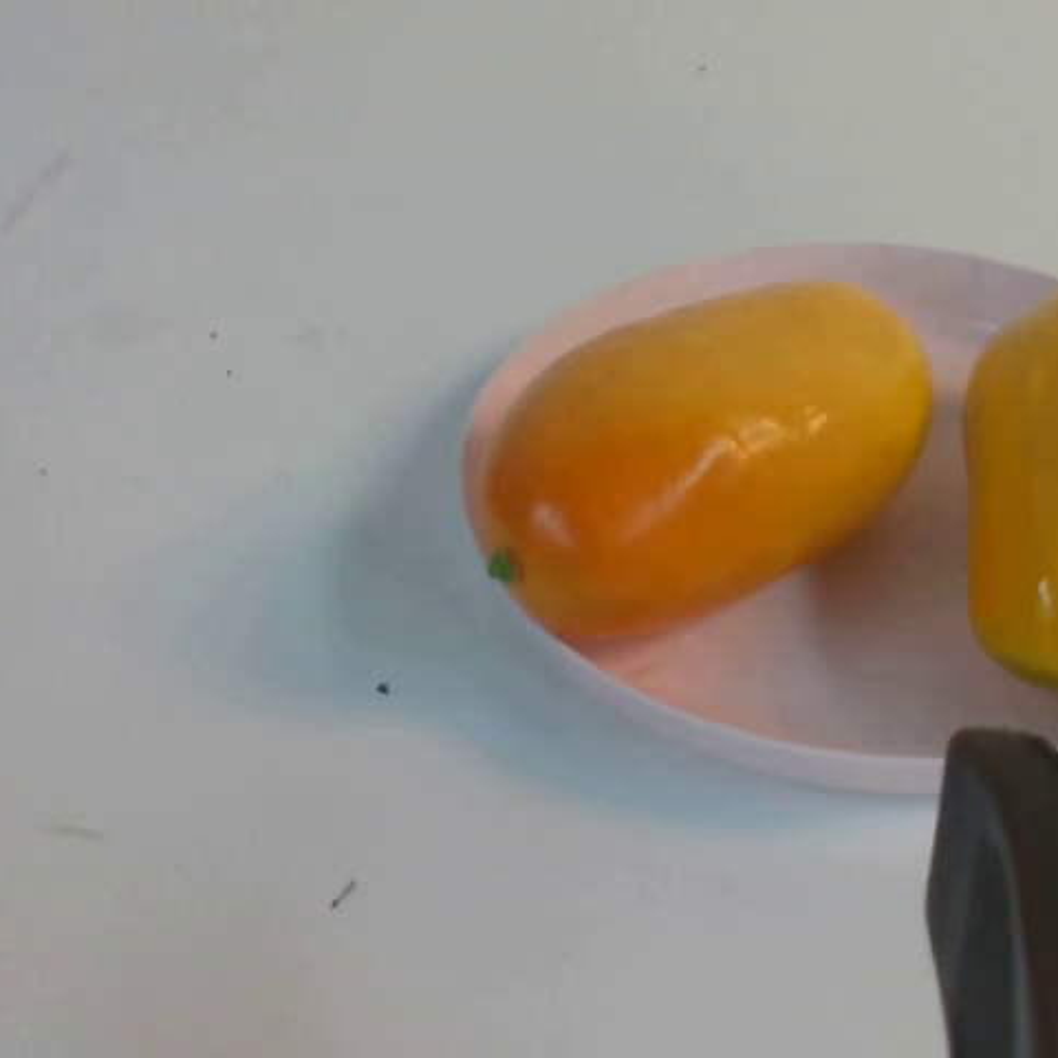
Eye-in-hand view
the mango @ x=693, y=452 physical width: 2.6 inches
